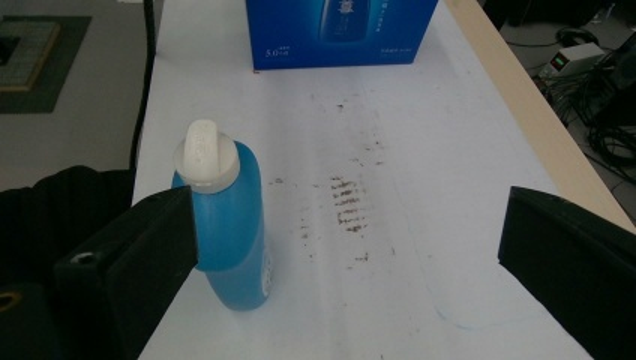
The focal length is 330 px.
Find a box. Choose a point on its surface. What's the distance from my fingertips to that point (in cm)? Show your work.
Where the fingertips would meet: at (343, 198), depth: about 11.2 cm
Box: at (341, 29), depth: about 43.5 cm
Forward = object depth - fingertip depth = 43.5 - 11.2 = 32.3 cm
Right of the fingertips: about 2.3 cm
Down from the fingertips: about -20.8 cm
Total distance = sqrt(forward^2 + right^2 + down^2) = sqrt(32.3^2 + 2.3^2 + (-20.8)^2) = 38.5 cm
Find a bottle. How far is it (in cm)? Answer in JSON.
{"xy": [225, 225], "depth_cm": 17.8}
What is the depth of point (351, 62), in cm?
48.5
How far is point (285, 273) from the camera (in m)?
0.327
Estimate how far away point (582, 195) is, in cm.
41.6
